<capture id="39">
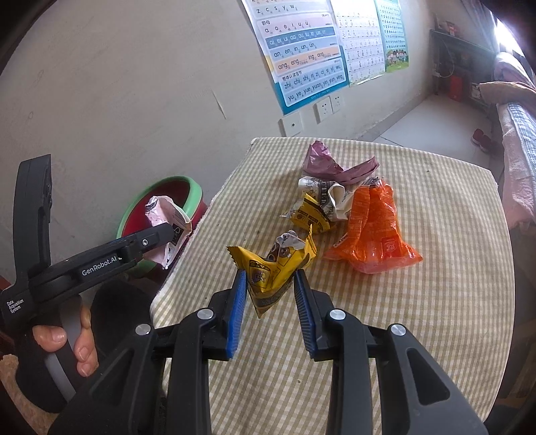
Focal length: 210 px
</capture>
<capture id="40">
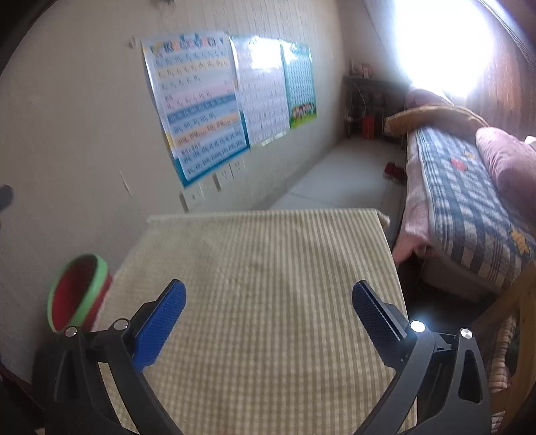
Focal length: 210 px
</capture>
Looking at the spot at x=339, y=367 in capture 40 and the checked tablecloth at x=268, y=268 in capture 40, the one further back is the checked tablecloth at x=268, y=268 in capture 40.
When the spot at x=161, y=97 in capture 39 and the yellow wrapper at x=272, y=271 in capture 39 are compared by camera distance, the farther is the spot at x=161, y=97 in capture 39.
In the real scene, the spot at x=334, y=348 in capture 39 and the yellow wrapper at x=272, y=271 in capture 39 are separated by 6 centimeters, point to point.
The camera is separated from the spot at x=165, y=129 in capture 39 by 45 centimeters.
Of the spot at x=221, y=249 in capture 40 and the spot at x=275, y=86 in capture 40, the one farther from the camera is the spot at x=275, y=86 in capture 40.
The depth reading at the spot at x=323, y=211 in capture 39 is 25 centimeters.
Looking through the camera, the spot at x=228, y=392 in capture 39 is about 18 centimeters away.
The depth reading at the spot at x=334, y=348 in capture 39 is 6 centimeters.
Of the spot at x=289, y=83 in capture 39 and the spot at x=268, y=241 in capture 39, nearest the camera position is the spot at x=268, y=241 in capture 39.
